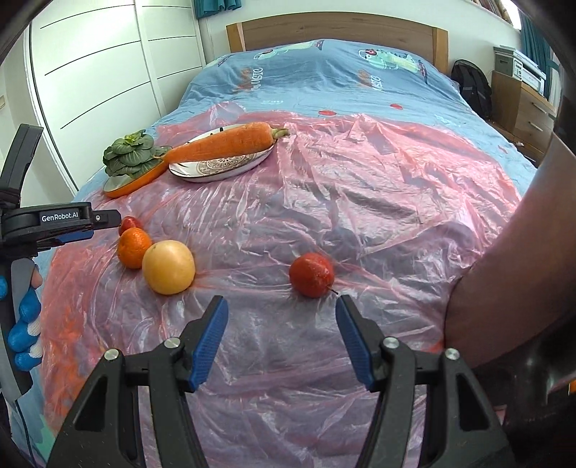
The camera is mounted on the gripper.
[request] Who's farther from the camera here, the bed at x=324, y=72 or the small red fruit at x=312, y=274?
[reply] bed
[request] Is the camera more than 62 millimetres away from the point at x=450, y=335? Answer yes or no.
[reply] Yes
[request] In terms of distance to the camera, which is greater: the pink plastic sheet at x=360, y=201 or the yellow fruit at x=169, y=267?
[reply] pink plastic sheet
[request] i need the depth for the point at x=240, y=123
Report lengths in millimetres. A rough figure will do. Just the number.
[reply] 426
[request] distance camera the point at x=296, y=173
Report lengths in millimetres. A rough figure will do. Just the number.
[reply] 257
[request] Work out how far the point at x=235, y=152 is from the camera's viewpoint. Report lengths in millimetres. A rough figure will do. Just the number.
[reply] 315
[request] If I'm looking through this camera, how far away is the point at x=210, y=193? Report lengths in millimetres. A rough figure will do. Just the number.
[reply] 268
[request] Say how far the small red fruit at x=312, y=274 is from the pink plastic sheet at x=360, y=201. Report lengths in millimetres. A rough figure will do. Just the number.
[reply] 101
